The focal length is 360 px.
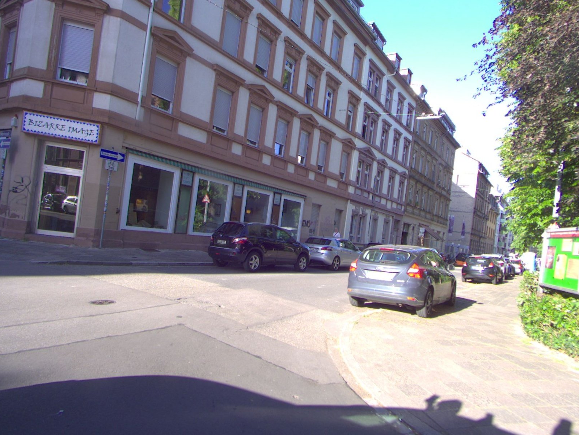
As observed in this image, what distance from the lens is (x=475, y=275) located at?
18.4 m

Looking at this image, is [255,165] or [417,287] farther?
[255,165]

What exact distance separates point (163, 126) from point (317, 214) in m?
11.6

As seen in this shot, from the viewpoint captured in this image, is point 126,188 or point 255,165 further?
point 255,165

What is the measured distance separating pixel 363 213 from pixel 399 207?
7.64 m

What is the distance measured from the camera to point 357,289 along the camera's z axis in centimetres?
751

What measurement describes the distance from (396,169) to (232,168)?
64.6ft

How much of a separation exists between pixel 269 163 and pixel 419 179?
946 inches

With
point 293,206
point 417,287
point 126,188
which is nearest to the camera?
point 417,287

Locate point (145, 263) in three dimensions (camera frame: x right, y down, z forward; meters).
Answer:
(-4.23, 1.30, 10.58)

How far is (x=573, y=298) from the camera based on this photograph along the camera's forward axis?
5625mm

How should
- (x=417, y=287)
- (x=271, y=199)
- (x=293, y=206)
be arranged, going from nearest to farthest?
(x=417, y=287)
(x=271, y=199)
(x=293, y=206)

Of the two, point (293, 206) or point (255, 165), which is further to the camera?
point (293, 206)

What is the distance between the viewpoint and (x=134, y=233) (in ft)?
42.4

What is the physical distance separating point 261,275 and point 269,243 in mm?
1374

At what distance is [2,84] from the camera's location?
1245 centimetres

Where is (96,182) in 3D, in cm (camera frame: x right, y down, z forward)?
(-628, -110, 1184)

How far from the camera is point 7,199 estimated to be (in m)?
11.6

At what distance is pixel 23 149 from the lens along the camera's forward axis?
11.5 m

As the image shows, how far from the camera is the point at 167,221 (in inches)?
557

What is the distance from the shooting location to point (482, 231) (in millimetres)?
68644

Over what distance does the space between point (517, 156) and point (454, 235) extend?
6166 cm

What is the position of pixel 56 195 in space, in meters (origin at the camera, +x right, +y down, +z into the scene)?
(-9.02, -0.80, 14.13)
